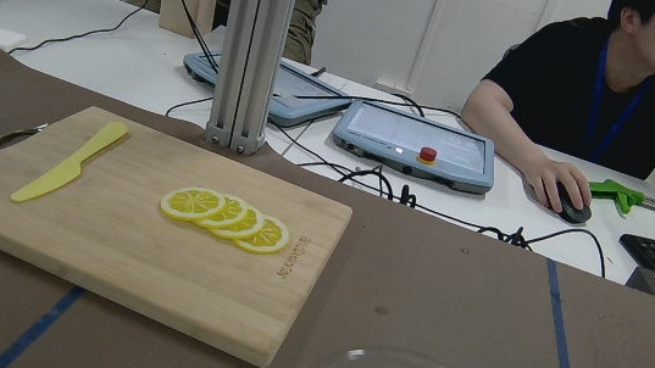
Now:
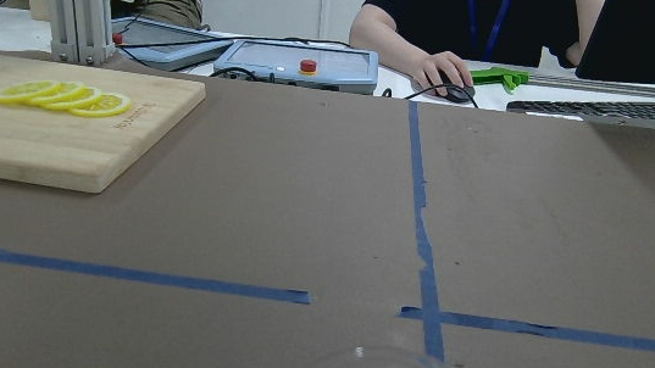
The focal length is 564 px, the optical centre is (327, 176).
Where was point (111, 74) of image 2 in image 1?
[265, 181]
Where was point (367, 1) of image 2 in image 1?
[487, 77]
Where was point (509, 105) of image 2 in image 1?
[623, 239]
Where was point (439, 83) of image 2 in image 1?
[556, 198]
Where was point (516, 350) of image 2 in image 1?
out of view
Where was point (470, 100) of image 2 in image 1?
[584, 224]
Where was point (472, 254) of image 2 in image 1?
out of view
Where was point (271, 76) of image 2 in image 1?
[389, 157]
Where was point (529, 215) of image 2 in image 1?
out of view
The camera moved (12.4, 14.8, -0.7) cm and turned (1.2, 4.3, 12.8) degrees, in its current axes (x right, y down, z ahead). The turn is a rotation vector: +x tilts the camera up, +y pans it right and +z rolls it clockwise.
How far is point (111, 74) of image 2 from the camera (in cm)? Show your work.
Match in image 1: (265, 181)
Lens distortion: small
Without the rotation = (265, 181) rotated by (-1.2, -4.3, -12.8) degrees = (226, 211)
Shift in y = 211 - 74 = 137 px
Pixels from centre = 211 - 176 = 35 px
Depth = (focal length * move down - pixels from centre * move ahead) / shift = (564 * 14.8 - 35 * (-0.7)) / 137 = (8347.2 - (-24.5)) / 137 = 8371.7 / 137 = 61.1 cm
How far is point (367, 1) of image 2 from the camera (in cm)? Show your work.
Match in image 1: (487, 77)
Lens distortion: small
Without the rotation = (487, 77) rotated by (-1.2, -4.3, -12.8) degrees = (418, 63)
Shift in y = 63 - 1 = 62 px
Pixels from centre = 63 - 176 = -113 px
Depth = (focal length * move down - pixels from centre * move ahead) / shift = (564 * 14.8 - (-113) * (-0.7)) / 62 = (8347.2 - 79.1) / 62 = 8268.1 / 62 = 133.4 cm
